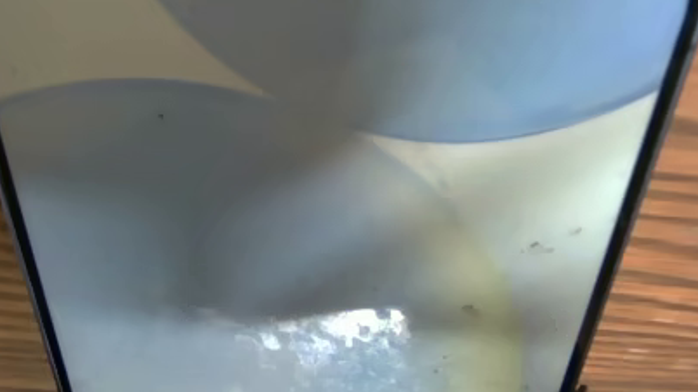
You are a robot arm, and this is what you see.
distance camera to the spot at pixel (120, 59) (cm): 6.0
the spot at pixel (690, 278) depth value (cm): 11.7
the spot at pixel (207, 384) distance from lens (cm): 8.0
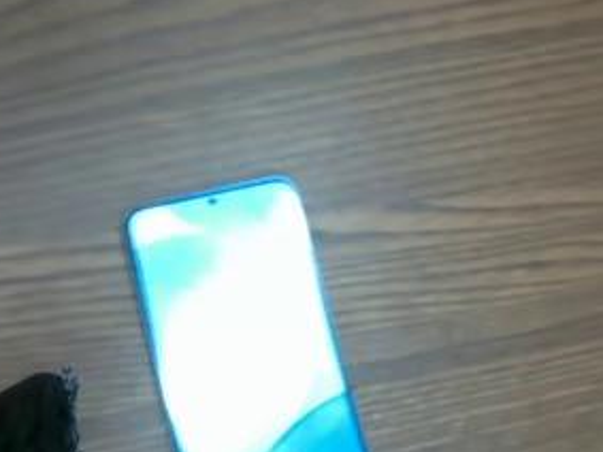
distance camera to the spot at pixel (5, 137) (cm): 31.3
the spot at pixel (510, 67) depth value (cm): 37.9
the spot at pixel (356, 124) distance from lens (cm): 35.0
